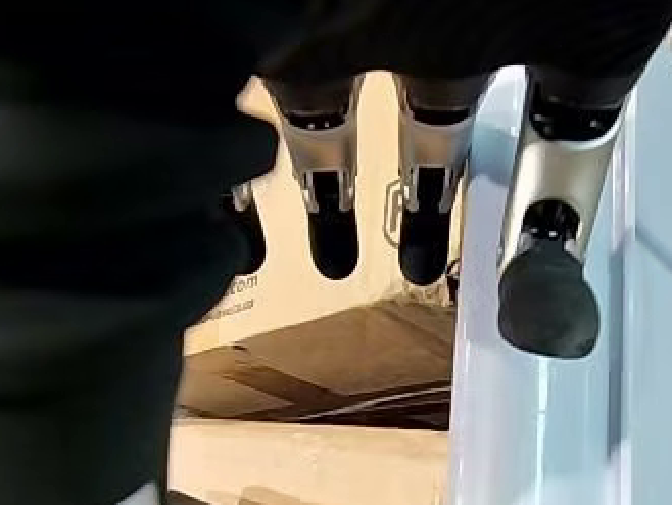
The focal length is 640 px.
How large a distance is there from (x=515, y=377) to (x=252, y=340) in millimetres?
160

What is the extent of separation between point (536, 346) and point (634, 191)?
0.313 feet

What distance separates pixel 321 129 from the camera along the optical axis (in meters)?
0.14

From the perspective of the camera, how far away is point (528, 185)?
0.12m

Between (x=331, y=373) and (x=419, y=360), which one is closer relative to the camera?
(x=419, y=360)

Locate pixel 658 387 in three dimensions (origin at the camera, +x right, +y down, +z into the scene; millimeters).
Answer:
(91, 37, 172)

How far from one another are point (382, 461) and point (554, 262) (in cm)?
15.0

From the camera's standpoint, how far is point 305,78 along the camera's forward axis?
101mm

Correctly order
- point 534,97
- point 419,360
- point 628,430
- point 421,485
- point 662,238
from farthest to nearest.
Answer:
point 419,360, point 421,485, point 662,238, point 628,430, point 534,97

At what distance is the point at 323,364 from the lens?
0.29 metres

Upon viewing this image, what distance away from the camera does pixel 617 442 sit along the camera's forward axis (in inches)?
5.57

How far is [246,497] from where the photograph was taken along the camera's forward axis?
0.936 feet

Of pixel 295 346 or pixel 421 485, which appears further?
pixel 295 346

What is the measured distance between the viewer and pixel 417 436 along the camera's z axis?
0.23 m

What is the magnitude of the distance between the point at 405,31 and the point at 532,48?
16mm

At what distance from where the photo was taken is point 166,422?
0.06 metres

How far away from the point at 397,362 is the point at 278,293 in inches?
2.28

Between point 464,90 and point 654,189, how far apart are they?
102mm

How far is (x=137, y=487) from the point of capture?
6.2 cm

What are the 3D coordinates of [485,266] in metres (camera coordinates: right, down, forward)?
(0.033, 0.003, 0.144)

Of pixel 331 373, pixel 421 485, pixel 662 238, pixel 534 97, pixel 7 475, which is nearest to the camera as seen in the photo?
pixel 7 475

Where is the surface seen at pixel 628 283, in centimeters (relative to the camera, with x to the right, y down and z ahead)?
(7.7, 0.8, 16.6)

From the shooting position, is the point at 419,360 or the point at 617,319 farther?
the point at 419,360
